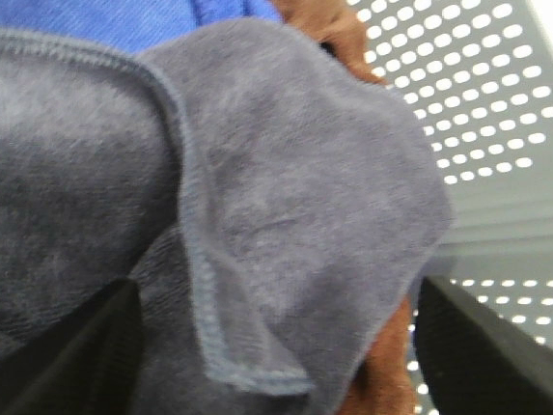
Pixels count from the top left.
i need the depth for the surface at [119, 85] 136 mm.
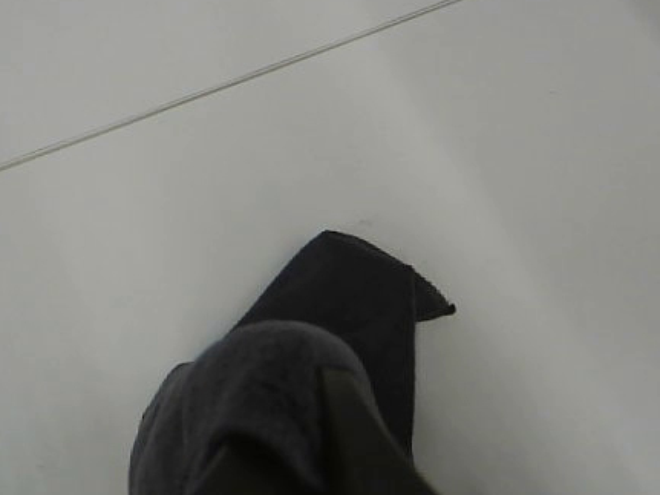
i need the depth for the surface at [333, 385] 110 mm.
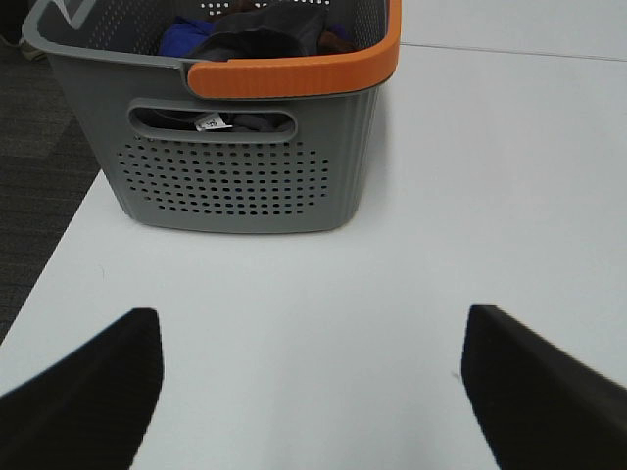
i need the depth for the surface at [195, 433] 344 mm.
